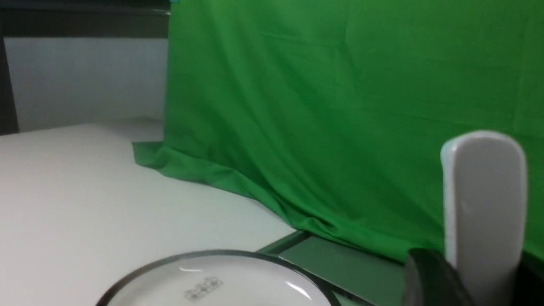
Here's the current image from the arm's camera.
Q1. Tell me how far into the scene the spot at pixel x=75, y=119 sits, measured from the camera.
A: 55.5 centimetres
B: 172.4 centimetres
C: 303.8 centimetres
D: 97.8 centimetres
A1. B

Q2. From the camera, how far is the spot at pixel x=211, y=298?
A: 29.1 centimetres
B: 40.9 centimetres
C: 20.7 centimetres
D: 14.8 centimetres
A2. B

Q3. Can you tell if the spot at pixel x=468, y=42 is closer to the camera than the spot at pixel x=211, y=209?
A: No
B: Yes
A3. B

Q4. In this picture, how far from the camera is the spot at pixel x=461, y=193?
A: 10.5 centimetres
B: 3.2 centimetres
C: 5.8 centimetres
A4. A

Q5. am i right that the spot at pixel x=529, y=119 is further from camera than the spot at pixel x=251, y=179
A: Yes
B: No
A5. B

